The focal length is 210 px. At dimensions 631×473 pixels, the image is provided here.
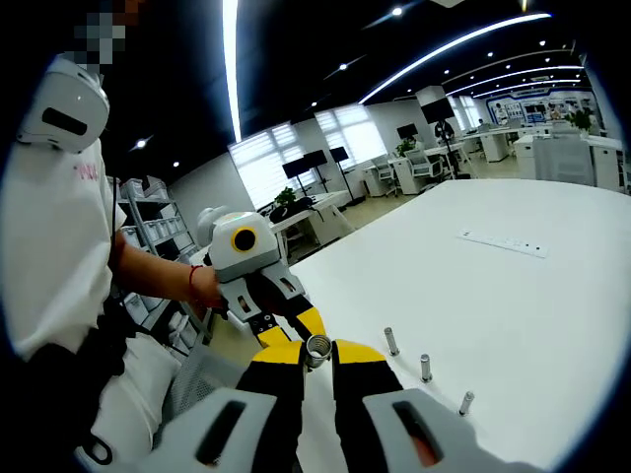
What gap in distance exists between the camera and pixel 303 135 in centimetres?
456.5

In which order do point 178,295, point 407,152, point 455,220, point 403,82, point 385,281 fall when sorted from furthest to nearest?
1. point 403,82
2. point 407,152
3. point 455,220
4. point 385,281
5. point 178,295

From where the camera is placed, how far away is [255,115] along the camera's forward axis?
149.19 inches

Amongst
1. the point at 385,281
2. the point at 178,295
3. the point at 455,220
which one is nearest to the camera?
the point at 178,295

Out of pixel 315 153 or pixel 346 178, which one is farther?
pixel 346 178

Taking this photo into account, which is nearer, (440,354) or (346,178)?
(440,354)

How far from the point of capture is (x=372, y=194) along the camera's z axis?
16.105 feet

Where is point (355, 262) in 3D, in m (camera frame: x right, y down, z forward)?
(0.115, 0.059, 0.656)

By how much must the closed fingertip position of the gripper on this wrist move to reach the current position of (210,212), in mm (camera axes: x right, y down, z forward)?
(-132, -99, 93)

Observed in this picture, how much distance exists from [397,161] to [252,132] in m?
3.32

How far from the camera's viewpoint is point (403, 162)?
349.3 cm

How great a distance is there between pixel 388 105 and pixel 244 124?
165.15 inches

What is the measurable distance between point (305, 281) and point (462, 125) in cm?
749.7

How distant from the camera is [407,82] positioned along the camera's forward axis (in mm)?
3908

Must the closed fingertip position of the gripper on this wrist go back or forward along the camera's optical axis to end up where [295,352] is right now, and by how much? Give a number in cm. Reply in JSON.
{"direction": "back", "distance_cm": 3.5}

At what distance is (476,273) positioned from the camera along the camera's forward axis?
34.9 centimetres

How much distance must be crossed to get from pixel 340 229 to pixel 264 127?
3188 millimetres

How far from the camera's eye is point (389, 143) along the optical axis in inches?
204.06

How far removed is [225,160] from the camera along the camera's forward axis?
13.641 feet

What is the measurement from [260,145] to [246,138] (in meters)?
0.39

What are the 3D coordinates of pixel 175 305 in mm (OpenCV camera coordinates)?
(-1565, 672, 1781)

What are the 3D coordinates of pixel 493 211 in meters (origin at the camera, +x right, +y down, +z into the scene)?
(0.590, -0.111, 0.515)

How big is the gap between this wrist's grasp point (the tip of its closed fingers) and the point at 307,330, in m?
0.05

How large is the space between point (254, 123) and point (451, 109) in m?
4.09

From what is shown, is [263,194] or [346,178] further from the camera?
[346,178]

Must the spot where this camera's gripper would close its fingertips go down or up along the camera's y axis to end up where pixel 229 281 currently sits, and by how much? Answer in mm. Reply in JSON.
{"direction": "up", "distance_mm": 20}

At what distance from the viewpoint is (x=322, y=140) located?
4.72 m
